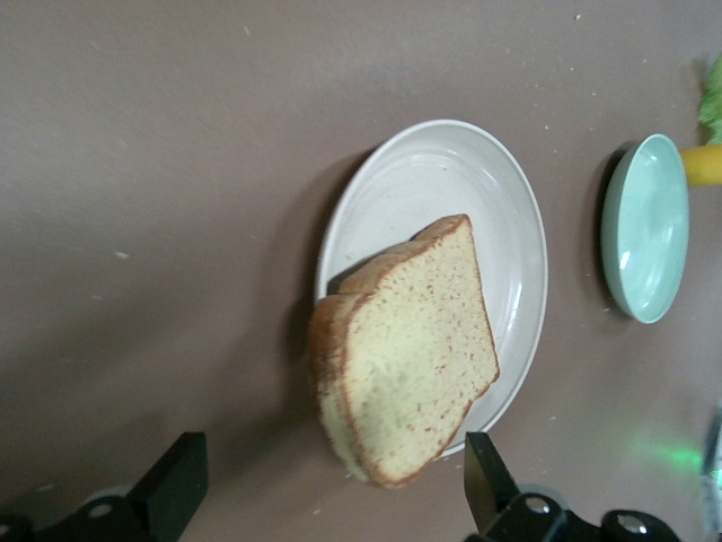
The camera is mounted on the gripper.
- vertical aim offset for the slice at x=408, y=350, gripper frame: Up 0.018 m.
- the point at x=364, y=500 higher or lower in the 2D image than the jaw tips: Lower.
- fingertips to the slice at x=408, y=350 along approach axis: 0.063 m.
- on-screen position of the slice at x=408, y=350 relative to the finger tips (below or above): Above.
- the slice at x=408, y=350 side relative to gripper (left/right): Right.
